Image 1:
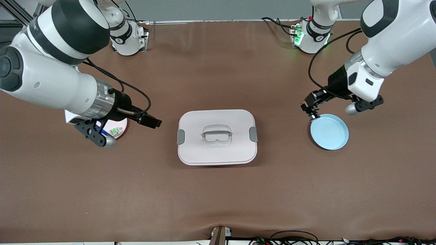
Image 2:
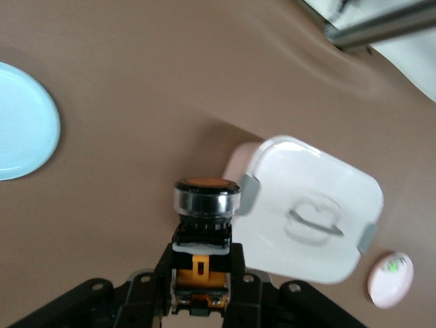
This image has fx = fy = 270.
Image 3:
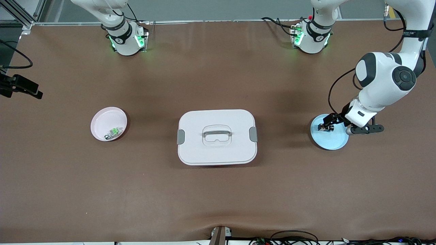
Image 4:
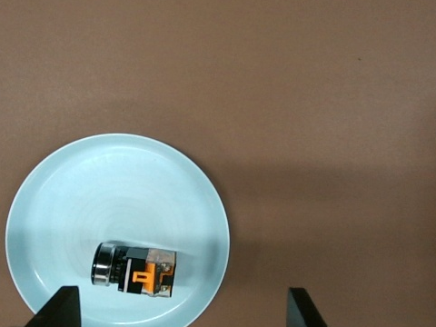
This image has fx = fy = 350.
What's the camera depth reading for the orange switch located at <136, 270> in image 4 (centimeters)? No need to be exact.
Approx. 28 centimetres
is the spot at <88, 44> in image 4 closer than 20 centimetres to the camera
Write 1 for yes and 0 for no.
0
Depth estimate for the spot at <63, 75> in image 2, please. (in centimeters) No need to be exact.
Approx. 44 centimetres
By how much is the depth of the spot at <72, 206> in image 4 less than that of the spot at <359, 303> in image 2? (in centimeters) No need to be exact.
52 centimetres
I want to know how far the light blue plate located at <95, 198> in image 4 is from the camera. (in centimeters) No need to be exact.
Approx. 30 centimetres
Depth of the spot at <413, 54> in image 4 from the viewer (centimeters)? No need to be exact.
Approx. 32 centimetres
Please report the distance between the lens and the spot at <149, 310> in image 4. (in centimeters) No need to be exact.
Approx. 31 centimetres
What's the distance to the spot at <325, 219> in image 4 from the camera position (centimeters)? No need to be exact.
Approx. 33 centimetres
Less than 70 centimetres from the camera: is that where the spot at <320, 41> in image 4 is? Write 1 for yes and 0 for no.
1
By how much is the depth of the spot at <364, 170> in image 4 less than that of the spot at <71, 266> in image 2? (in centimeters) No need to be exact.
18 centimetres
